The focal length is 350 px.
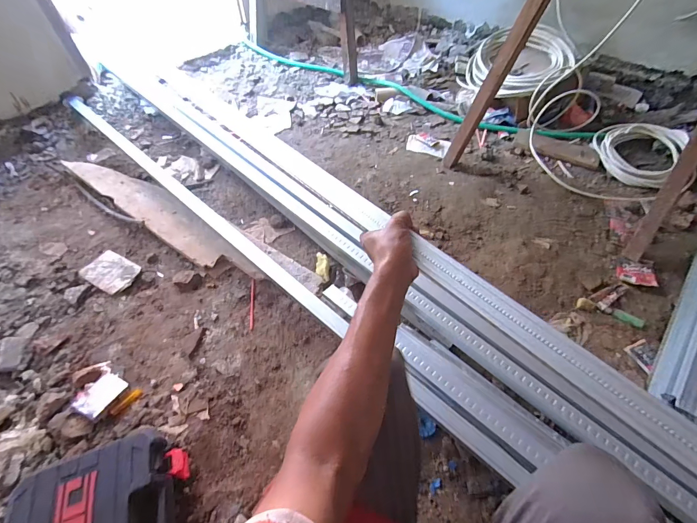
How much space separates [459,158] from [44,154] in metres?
1.532

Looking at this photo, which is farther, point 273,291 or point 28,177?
point 28,177

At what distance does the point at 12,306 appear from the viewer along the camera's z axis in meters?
0.891

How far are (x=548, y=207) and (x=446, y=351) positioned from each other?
0.643 meters

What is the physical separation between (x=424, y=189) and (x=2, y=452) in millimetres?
1205

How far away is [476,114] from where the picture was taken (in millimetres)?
1088

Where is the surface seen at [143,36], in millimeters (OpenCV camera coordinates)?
(-918, -1007, 1569)

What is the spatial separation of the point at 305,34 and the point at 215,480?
2055mm

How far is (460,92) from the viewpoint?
4.825ft

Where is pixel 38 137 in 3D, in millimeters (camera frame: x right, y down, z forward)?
(-1188, -475, 1340)

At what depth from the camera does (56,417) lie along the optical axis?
28.01 inches

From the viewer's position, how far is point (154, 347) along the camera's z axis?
82.7 cm

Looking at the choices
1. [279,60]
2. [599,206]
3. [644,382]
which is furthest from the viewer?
[279,60]

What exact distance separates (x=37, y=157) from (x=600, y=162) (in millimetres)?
2023

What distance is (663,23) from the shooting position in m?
1.313

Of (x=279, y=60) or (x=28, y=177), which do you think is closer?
(x=28, y=177)

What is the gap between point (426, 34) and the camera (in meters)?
1.864

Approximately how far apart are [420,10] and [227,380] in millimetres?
2118

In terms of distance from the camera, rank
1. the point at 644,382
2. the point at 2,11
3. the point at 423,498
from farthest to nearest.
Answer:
1. the point at 2,11
2. the point at 644,382
3. the point at 423,498

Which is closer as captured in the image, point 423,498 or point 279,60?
point 423,498

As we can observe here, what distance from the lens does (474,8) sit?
172.5 centimetres

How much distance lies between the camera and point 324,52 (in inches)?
71.19

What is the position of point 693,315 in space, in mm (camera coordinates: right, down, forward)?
(757, 119, 769)
